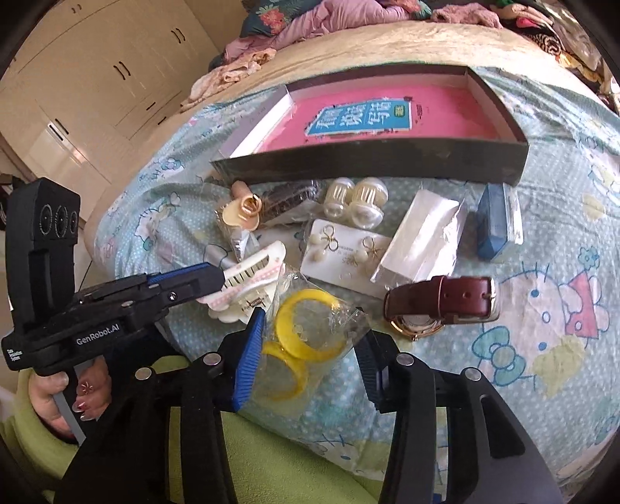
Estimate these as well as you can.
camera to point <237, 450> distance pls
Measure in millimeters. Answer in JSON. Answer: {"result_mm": 130}
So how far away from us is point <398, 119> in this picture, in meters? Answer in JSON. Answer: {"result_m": 0.217}
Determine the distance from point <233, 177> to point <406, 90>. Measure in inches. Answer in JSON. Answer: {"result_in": 10.4}
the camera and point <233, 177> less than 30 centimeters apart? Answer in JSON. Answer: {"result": true}
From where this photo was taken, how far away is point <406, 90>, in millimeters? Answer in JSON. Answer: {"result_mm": 256}
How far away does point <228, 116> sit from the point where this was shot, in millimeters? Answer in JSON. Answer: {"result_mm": 444}
